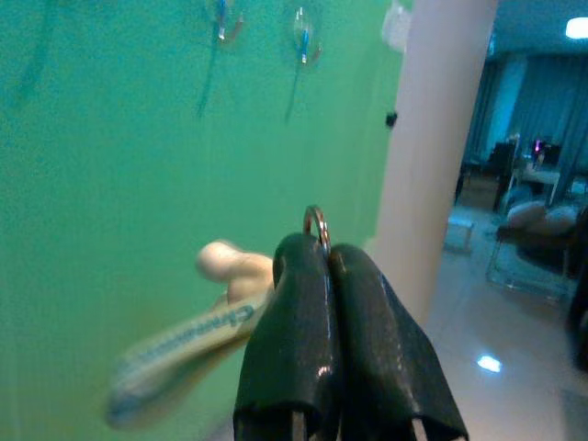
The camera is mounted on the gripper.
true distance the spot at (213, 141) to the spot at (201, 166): 2cm
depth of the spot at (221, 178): 26cm
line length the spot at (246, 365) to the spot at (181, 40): 20cm
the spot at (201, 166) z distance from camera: 25cm
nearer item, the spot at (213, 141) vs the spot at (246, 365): The spot at (246, 365)
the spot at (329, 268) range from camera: 8cm
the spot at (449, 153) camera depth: 90cm
